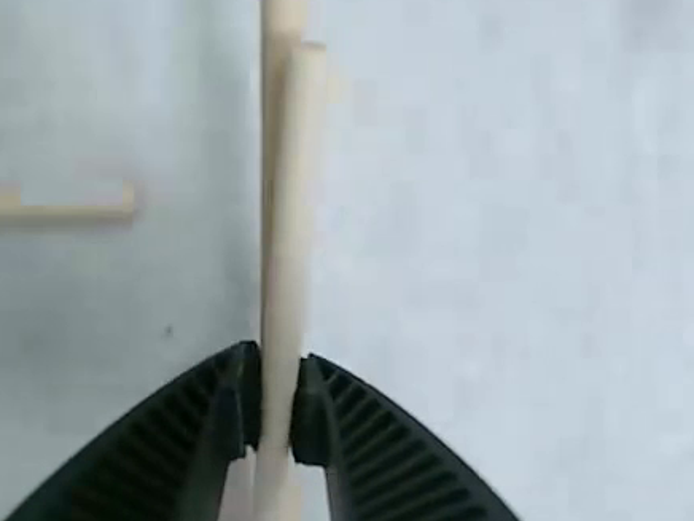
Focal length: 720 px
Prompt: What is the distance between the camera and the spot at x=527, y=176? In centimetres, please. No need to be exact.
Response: 13 centimetres.

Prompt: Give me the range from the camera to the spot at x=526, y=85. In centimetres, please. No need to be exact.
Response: 13 centimetres.

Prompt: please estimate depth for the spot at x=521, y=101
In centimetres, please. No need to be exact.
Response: 13 centimetres.

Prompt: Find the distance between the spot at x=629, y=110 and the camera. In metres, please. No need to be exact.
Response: 0.13 metres.

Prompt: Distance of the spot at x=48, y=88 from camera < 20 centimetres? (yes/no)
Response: Yes.

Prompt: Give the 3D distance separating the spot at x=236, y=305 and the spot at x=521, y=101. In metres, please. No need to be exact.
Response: 0.06 metres.

